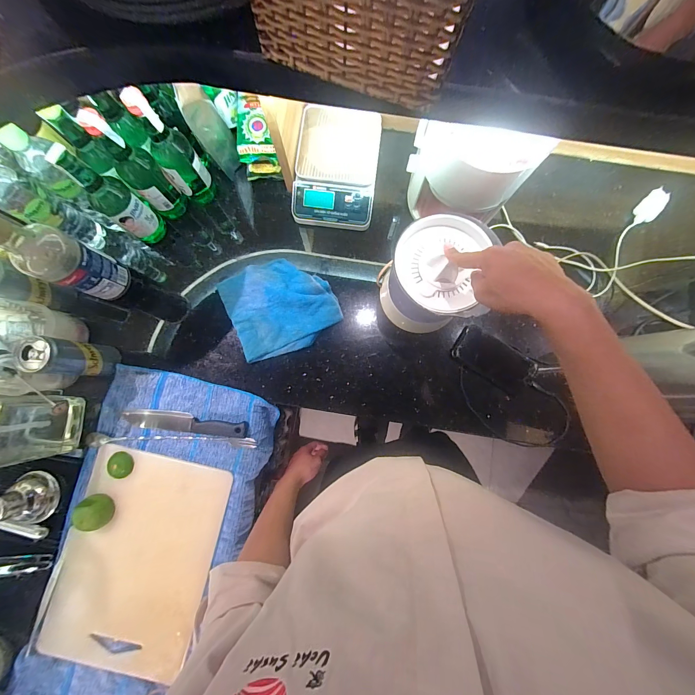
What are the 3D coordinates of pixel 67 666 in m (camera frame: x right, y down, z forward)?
(-0.486, 0.553, 0.531)

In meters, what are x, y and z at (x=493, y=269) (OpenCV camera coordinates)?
(0.163, -0.087, 0.342)

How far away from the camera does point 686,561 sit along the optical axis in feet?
0.734

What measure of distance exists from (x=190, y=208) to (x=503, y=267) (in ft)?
1.993

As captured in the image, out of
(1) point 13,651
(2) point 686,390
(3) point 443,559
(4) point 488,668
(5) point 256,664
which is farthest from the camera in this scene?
(1) point 13,651

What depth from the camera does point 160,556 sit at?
564mm

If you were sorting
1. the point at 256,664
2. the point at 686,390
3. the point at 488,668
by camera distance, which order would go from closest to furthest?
the point at 488,668 < the point at 256,664 < the point at 686,390

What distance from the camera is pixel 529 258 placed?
32.2cm

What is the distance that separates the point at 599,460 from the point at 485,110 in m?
0.376

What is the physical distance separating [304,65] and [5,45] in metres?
0.278

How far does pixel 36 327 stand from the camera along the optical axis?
1.783 ft

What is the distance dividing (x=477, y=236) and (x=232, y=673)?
1.729 feet

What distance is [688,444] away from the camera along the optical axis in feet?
0.884

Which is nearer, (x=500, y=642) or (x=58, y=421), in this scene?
(x=500, y=642)

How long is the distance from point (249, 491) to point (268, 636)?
1.277ft

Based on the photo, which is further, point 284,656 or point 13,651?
point 13,651

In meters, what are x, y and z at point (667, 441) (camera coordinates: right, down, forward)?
(0.282, 0.083, 0.270)

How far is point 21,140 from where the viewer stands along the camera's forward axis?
0.407 metres

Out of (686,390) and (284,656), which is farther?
(686,390)

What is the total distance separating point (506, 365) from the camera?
588 millimetres

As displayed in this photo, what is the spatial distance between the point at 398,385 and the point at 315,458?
0.779ft

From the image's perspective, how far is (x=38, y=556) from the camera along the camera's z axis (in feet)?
1.898

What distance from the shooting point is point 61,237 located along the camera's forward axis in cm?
42.8
